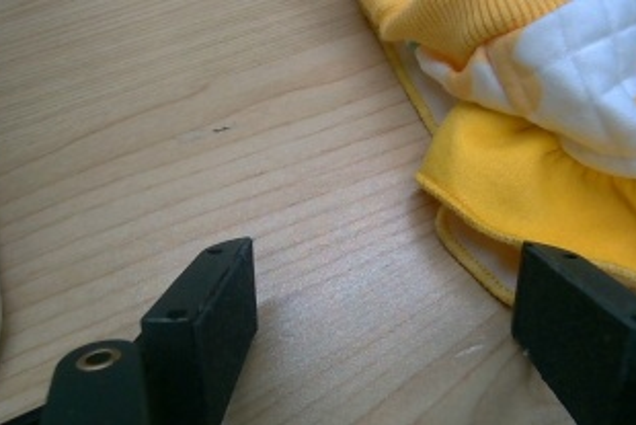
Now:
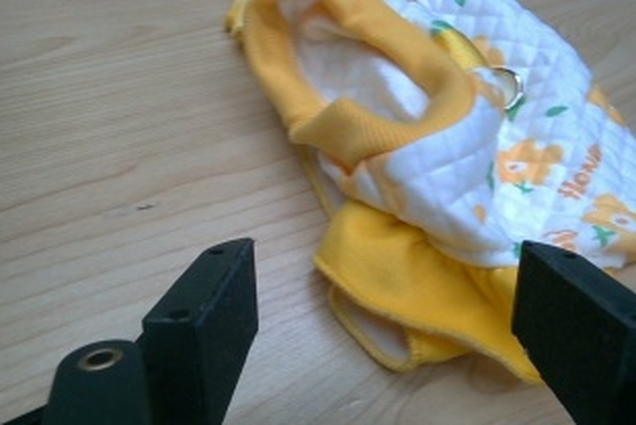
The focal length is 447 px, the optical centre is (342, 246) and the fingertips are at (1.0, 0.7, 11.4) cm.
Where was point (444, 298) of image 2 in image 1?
[585, 222]
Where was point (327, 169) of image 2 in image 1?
[429, 69]
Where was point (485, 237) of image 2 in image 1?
out of view
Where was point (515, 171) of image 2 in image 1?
out of view
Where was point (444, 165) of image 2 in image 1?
[597, 39]
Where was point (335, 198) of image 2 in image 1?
[438, 107]
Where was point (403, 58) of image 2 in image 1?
out of view
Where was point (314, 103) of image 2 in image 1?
out of view
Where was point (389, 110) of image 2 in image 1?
out of view
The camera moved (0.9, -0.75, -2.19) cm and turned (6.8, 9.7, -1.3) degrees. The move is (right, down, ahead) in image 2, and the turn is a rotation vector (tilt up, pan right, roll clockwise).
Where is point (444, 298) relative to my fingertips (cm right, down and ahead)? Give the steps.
Same point in image 1: (585, 222)
Lens distortion: small
Without the rotation = (585, 222) rotated by (-6.8, -9.7, 1.3) degrees = (494, 279)
Disparity in x = 494 − 444 = 50 px
Pixels from centre = 494 − 342 = 152 px
Depth = (focal length × move right − pixels from centre × move ahead) / disparity = (447 × 0.9 − 152 × (-2.19)) / 50 = (402.3 − (-332.88)) / 50 = 735.18 / 50 = 14.7 cm
Right of the camera = (x − centre x) × depth / focal length = (444 − 342) × 14.7 / 447 = 3.4 cm
Down from the camera = (y − centre y) × depth / focal length = (298 − 246) × 14.7 / 447 = 1.7 cm
From the fingertips = (right, down, depth) − fingertips = (3.4, 1.7, 14.7) − (1.0, 0.7, 11.4) = (2.4, 1.0, 3.3) cm
Would closing now pinch that exact spot? no
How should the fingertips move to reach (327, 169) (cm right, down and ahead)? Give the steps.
Same point in image 1: (429, 69)
Lens distortion: small
Without the rotation = (429, 69) rotated by (-6.8, -9.7, 1.3) degrees = (354, 132)
Disparity in y = 132 − 169 = -37 px
Pixels from centre = 132 − 246 = -114 px
Depth = (focal length × move down − pixels from centre × move ahead) / disparity = (447 × (-0.75) − (-114) × (-2.19)) / (-37) = (-335.25 − 249.66) / (-37) = -584.91 / (-37) = 15.8 cm
Right of the camera = (x − centre x) × depth / focal length = (327 − 342) × 15.8 / 447 = -0.5 cm
Down from the camera = (y − centre y) × depth / focal length = (169 − 246) × 15.8 / 447 = -2.7 cm
From the fingertips = (right, down, depth) − fingertips = (-0.5, -2.7, 15.8) − (1.0, 0.7, 11.4) = (-1.5, -3.4, 4.4) cm
Would closing now pinch that exact spot? no
